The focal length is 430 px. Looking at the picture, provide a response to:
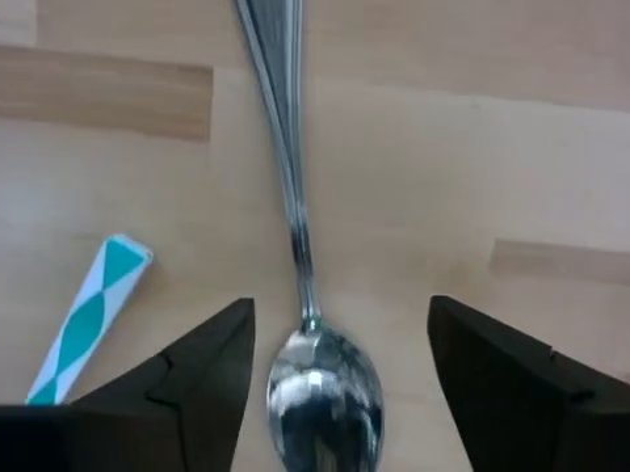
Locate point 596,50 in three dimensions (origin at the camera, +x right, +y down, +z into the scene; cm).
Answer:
(8.6, -5.7, 13.1)

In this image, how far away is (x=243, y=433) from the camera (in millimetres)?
156

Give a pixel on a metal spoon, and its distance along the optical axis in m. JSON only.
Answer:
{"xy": [322, 392], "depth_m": 0.139}

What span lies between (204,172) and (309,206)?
3.5 centimetres

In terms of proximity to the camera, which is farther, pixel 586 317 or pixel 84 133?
pixel 586 317

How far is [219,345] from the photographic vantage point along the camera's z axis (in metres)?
0.078

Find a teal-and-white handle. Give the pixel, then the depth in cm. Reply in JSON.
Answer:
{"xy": [91, 315], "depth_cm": 13.2}

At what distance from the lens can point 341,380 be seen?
0.140m

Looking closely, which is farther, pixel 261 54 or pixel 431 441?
pixel 431 441

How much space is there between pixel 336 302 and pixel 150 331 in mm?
65

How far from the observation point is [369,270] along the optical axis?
0.144 meters

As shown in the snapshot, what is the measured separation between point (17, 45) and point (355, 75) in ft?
0.332

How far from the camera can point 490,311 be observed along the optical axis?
0.149 metres

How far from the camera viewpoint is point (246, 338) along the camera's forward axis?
9.3 centimetres

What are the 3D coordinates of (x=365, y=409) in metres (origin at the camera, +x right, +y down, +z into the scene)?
(0.017, 0.058, 0.141)

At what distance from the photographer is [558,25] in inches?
5.08

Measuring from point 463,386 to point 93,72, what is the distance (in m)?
0.132

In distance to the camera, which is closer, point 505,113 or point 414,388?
point 505,113

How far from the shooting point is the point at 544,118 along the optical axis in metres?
0.135
